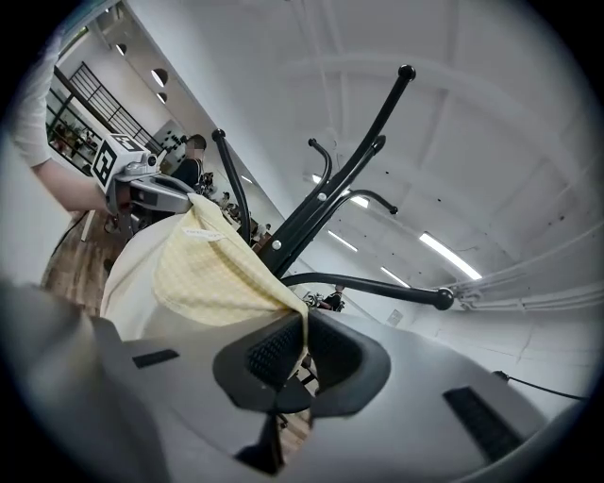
- the spot at pixel (251, 137) camera depth: 2.45 m.
- farther from lens, the spot at pixel (360, 239) or the spot at pixel (436, 275): The spot at pixel (360, 239).
- the spot at pixel (270, 121) z distance from camera: 2.43 m.
- the spot at pixel (248, 130) distance from viewpoint: 2.31 m.
- camera range to the spot at pixel (351, 125): 1.99 m.
- camera depth of the spot at pixel (411, 241): 3.10 m.
